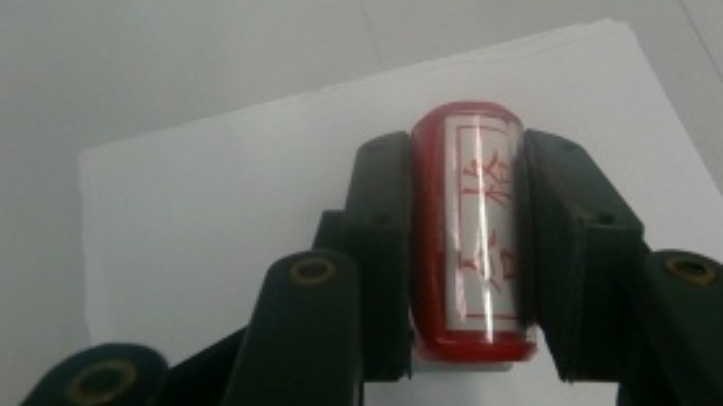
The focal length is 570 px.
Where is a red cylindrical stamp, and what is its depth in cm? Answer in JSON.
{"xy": [467, 271], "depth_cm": 8.6}
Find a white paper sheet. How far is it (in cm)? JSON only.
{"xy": [205, 195], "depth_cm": 13.8}
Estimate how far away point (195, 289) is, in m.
0.13
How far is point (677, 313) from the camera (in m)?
0.06
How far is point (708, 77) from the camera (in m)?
0.16
